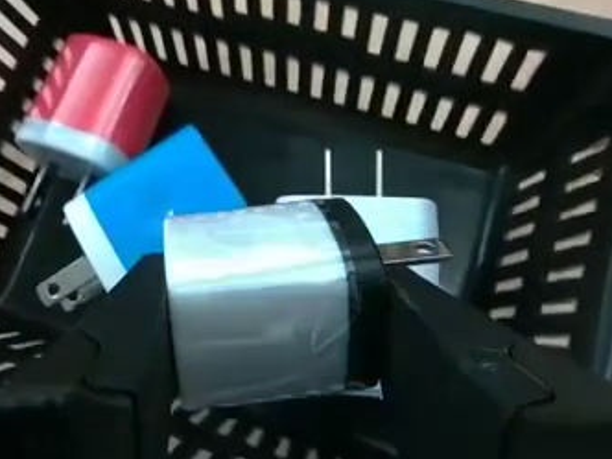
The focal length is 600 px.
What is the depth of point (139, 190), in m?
0.140
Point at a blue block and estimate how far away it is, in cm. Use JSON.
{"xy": [168, 194], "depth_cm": 13.9}
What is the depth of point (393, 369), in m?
0.090
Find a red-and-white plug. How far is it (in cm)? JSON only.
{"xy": [91, 105], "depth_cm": 15.3}
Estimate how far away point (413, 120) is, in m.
0.165
